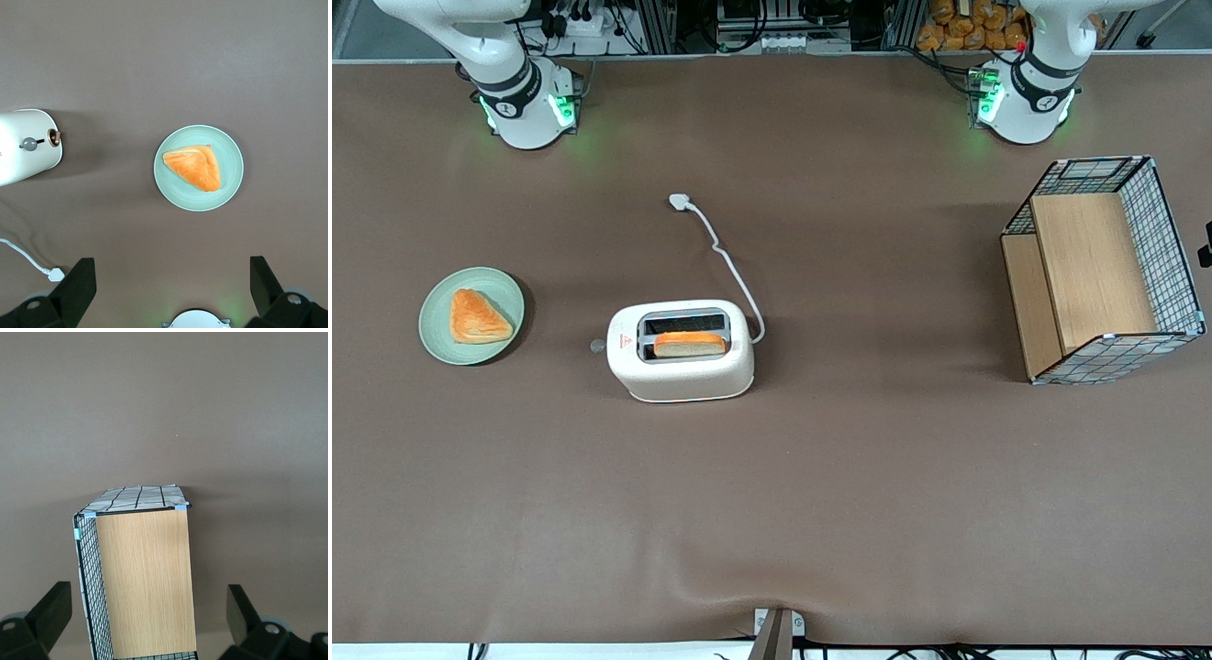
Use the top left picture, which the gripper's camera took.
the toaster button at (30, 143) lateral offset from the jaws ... 27.0 centimeters left
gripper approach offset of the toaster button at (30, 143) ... 30.5 centimeters
